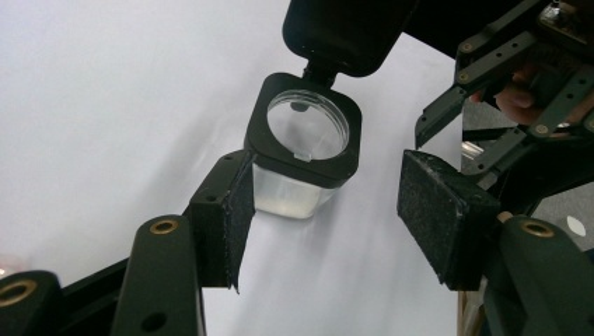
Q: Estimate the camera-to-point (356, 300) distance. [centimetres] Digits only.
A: 24.0
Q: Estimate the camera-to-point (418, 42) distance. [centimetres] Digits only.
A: 43.2
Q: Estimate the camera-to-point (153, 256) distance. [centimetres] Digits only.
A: 6.2
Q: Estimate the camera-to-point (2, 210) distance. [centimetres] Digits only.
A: 19.5
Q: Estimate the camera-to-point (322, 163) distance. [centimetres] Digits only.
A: 18.7
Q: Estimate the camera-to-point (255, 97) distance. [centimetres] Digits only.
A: 30.2
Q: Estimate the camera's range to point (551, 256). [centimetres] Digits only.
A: 5.8
